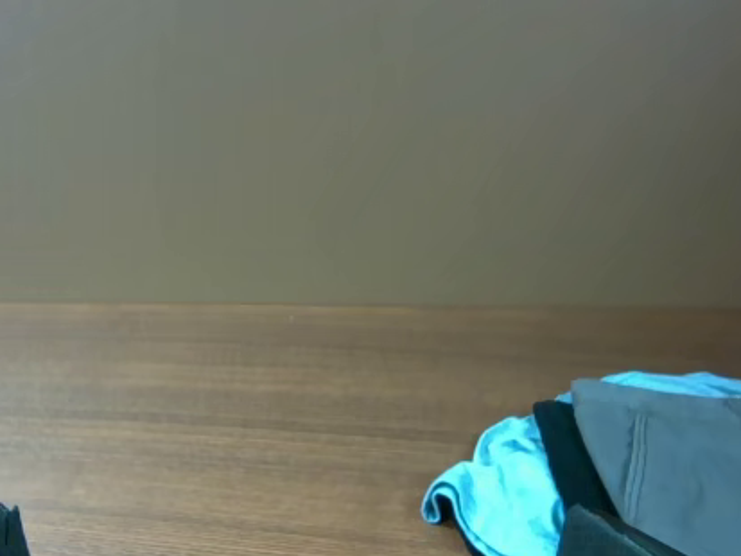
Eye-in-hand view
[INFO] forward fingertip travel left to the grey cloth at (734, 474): 7.4 in
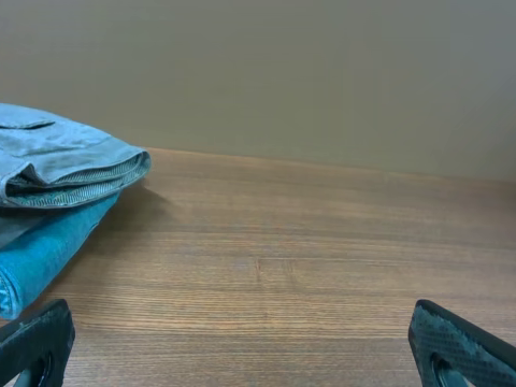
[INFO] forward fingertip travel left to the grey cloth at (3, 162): 5.9 in
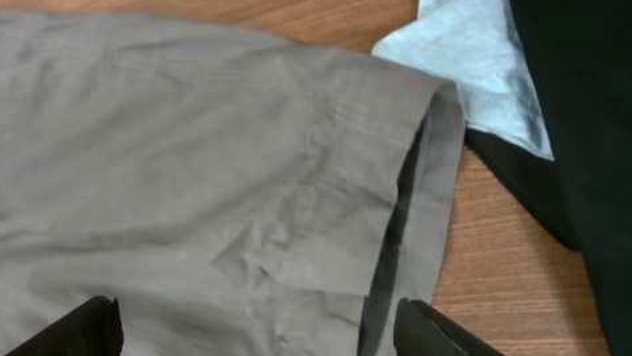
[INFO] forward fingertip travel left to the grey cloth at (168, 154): 8.9 in
